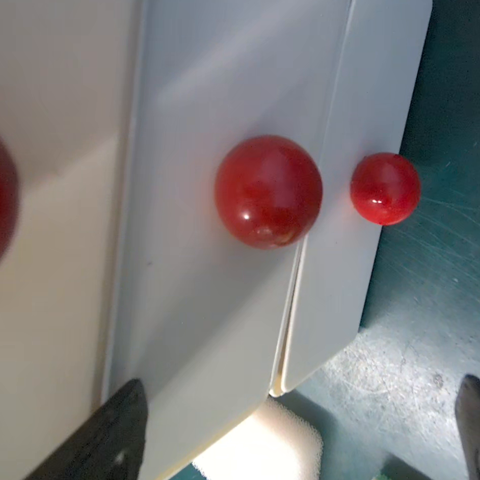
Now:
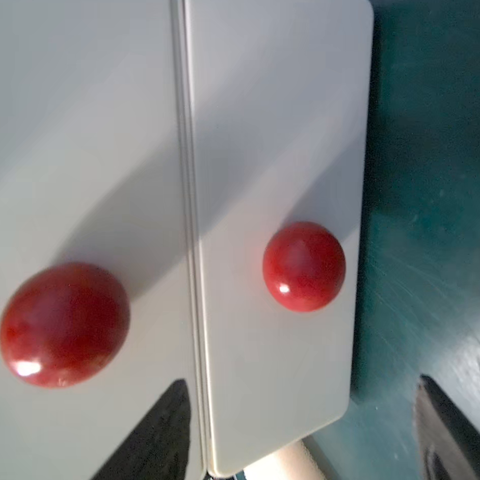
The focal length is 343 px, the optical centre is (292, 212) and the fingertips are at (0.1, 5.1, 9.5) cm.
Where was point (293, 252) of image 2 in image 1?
[386, 173]
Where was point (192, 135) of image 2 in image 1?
[340, 55]
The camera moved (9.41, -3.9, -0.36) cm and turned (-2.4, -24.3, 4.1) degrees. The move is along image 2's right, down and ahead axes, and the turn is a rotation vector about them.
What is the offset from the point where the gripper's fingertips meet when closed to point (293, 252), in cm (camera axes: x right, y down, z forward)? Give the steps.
Same point in image 1: (386, 173)
Lens distortion: small
Without the rotation = (386, 173) rotated by (2.4, 24.3, -4.1) degrees = (572, 132)
Shift in x = 572 − 293 = 279 px
Pixels from centre = 572 − 292 = 280 px
Depth = (focal length × move right − pixels from centre × move ahead) ÷ shift = (343 × 9.41 − 280 × (-0.36)) ÷ 279 = (3227.63 − (-100.8)) ÷ 279 = 3328.43 ÷ 279 = 11.9 cm
Right of the camera = (x − centre x) × depth ÷ focal length = (293 − 292) × 11.9 ÷ 343 = 0.0 cm
Down from the camera = (y − centre y) × depth ÷ focal length = (252 − 212) × 11.9 ÷ 343 = 1.4 cm
Offset = (right, down, depth) − fingertips = (0.0, 1.4, 11.9) − (0.1, 5.1, 9.5) = (-0.1, -3.7, 2.4) cm
Between the fingers? no
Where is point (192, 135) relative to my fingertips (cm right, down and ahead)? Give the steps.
Same point in image 1: (340, 55)
Lens distortion: small
Without the rotation = (340, 55) rotated by (2.4, 24.3, -4.1) degrees = (496, 0)
Shift in x = 496 − 192 = 304 px
Pixels from centre = 496 − 292 = 204 px
Depth = (focal length × move right − pixels from centre × move ahead) ÷ shift = (343 × 9.41 − 204 × (-0.36)) ÷ 304 = (3227.63 − (-73.44)) ÷ 304 = 3301.07 ÷ 304 = 10.9 cm
Right of the camera = (x − centre x) × depth ÷ focal length = (192 − 292) × 10.9 ÷ 343 = -3.2 cm
Down from the camera = (y − centre y) × depth ÷ focal length = (135 − 212) × 10.9 ÷ 343 = -2.4 cm
Offset = (right, down, depth) − fingertips = (-3.2, -2.4, 10.9) − (0.1, 5.1, 9.5) = (-3.3, -7.5, 1.4) cm
Between the fingers? no
